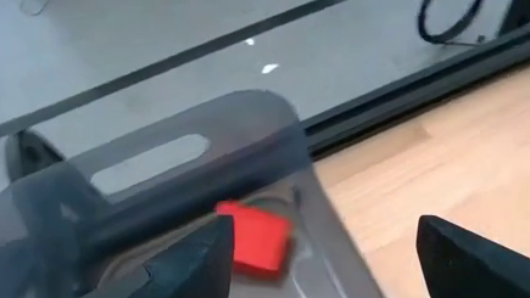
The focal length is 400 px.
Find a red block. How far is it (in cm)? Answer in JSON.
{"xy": [262, 228], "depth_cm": 20.6}
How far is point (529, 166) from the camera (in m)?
0.231
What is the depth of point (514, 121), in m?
0.249
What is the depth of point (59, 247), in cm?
20.2
